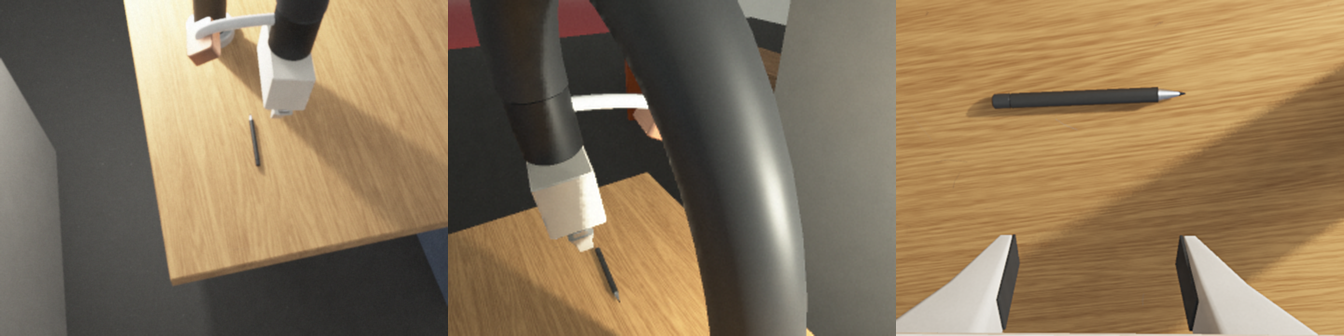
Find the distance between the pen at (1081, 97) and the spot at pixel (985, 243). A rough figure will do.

Around 12 centimetres.

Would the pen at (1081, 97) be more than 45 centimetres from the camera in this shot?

No.

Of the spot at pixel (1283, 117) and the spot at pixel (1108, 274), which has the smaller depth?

The spot at pixel (1283, 117).

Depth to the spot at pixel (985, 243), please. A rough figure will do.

Around 26 centimetres.

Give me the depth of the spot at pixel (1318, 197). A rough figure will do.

Around 25 centimetres.

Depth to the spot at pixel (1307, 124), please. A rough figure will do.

Around 23 centimetres.

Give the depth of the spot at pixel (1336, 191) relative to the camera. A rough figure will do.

Around 25 centimetres.

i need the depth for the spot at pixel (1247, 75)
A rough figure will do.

Around 22 centimetres.

